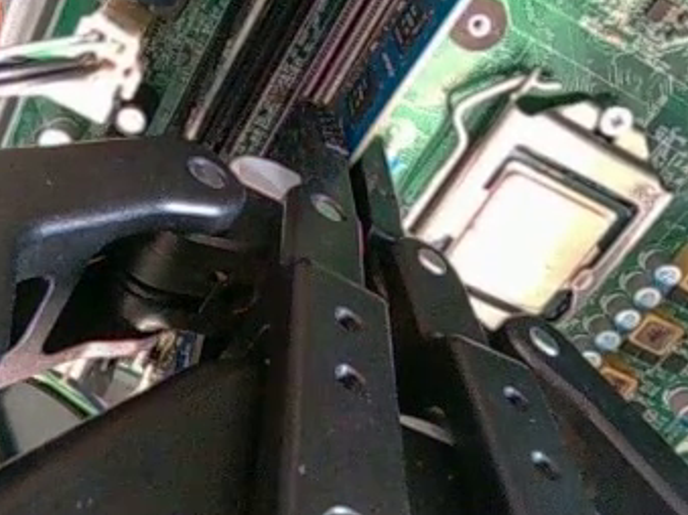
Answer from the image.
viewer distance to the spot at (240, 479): 7.7 centimetres.
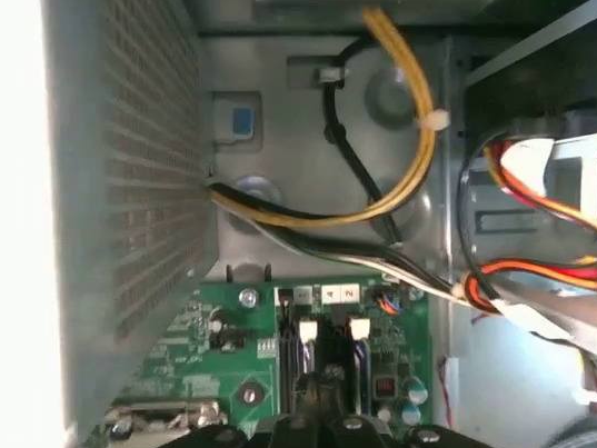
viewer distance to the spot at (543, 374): 21.9 centimetres.
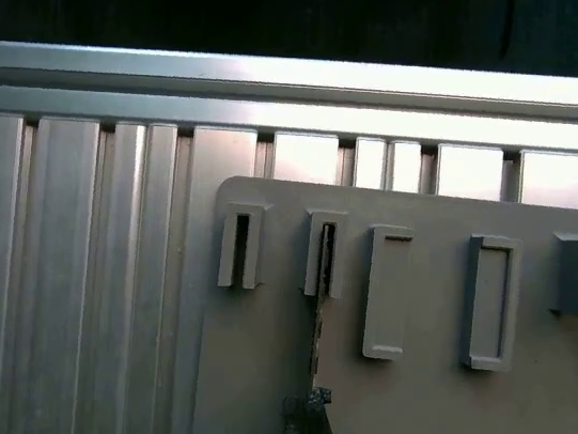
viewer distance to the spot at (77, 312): 20.3 centimetres.
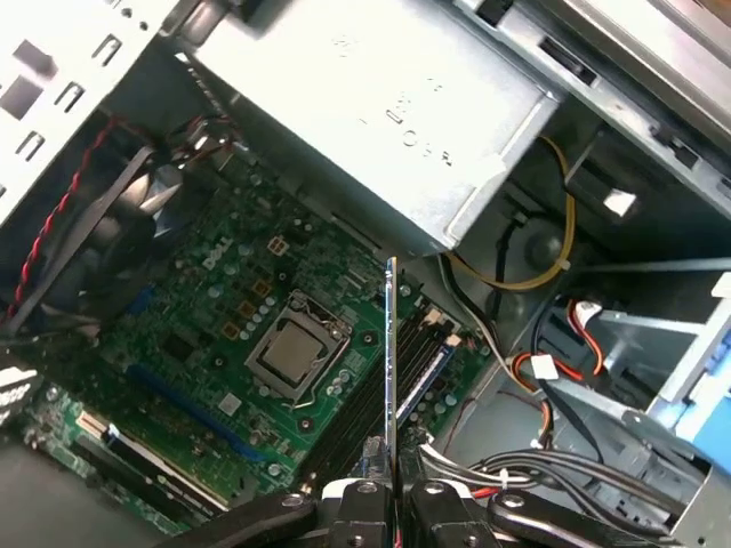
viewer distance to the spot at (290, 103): 18.1 centimetres.
